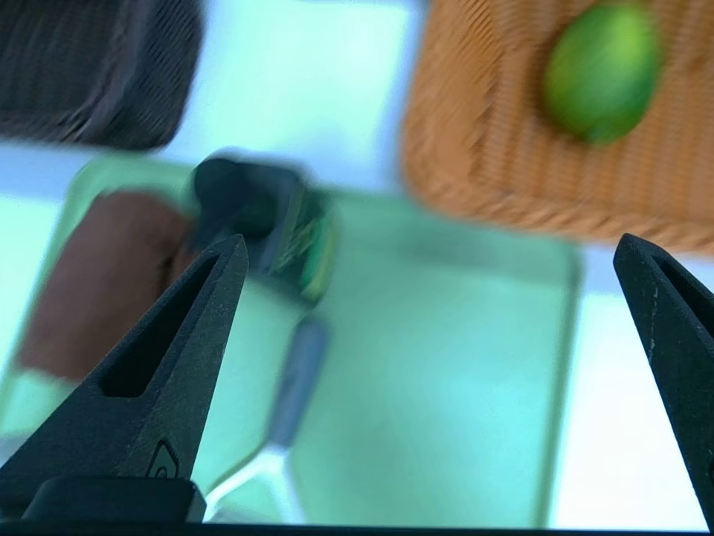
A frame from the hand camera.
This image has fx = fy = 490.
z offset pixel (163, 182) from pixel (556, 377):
9.1cm
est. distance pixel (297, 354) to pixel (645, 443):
22.0cm
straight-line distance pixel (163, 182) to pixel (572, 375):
32.9cm
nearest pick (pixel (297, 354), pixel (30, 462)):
pixel (30, 462)
